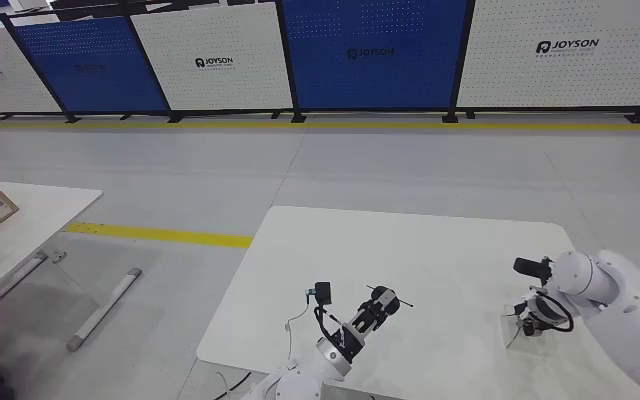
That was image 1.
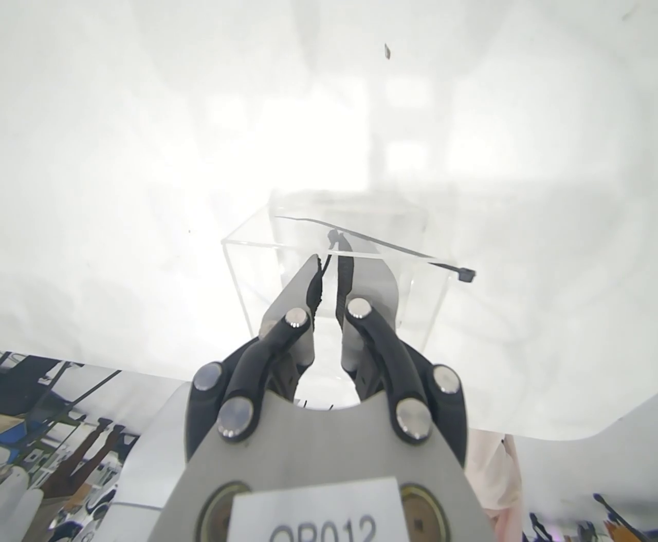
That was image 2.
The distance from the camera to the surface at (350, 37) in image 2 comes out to 7.9 cm.
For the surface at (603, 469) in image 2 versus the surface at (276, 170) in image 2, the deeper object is the surface at (603, 469) in image 2.
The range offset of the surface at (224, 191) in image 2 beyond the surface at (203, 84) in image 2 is 2.7 cm.
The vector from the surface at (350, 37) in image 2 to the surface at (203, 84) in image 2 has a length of 6.3 cm.
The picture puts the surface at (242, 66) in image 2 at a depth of 9.0 cm.
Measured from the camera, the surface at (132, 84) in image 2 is 10.2 cm away.
